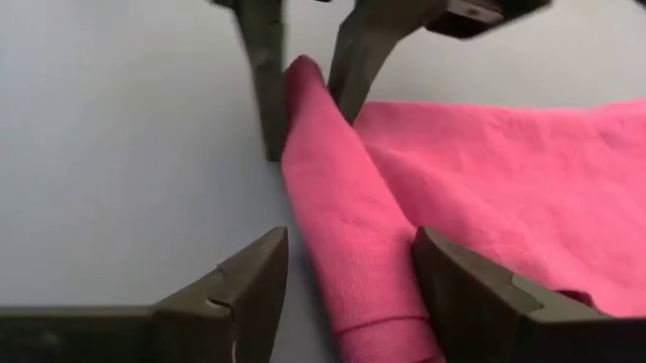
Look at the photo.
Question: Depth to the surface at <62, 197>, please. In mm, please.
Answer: 117

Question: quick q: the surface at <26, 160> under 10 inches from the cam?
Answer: yes

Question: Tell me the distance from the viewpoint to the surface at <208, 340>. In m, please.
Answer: 0.047

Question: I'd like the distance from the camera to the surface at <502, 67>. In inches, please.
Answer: 8.3

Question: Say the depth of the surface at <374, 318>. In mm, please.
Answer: 92

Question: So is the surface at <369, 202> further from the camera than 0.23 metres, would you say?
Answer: no

